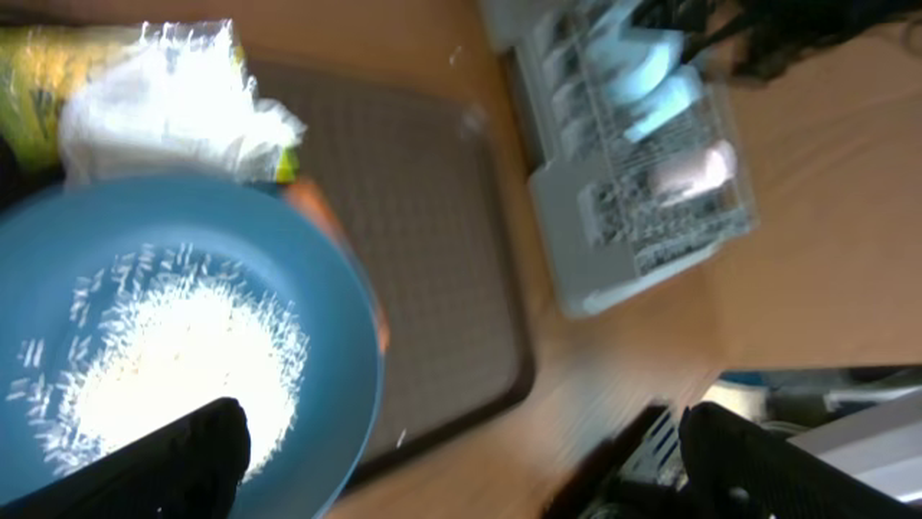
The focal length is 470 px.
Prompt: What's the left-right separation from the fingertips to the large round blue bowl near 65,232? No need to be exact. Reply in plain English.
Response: Measured left/right from the fingertips, the large round blue bowl near 65,232 sits 18 centimeters left.

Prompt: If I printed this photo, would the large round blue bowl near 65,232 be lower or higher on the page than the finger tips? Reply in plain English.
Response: In the photo, the large round blue bowl near 65,232 appears higher than the finger tips.

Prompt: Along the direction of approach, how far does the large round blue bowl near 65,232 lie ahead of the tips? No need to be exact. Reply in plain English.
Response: The forward offset of the large round blue bowl near 65,232 from the gripper's fingertips along the approach axis is 12 centimeters.

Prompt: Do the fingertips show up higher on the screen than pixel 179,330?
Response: No.

